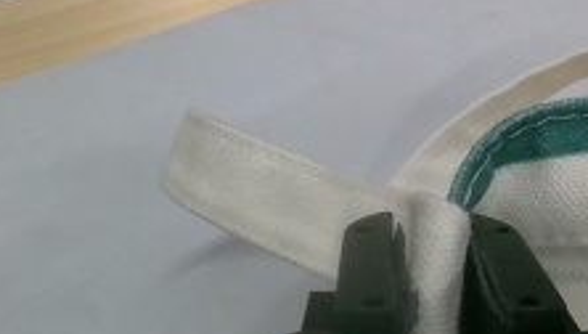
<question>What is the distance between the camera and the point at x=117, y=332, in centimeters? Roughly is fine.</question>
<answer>22cm.</answer>
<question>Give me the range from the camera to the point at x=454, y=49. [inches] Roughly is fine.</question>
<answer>12in.</answer>
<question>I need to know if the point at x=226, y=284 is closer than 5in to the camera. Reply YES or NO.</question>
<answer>NO.</answer>
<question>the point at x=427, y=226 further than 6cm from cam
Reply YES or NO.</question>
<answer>YES.</answer>
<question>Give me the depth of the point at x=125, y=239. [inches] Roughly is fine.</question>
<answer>10in.</answer>
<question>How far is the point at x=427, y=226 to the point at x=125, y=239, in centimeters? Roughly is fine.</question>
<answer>18cm.</answer>
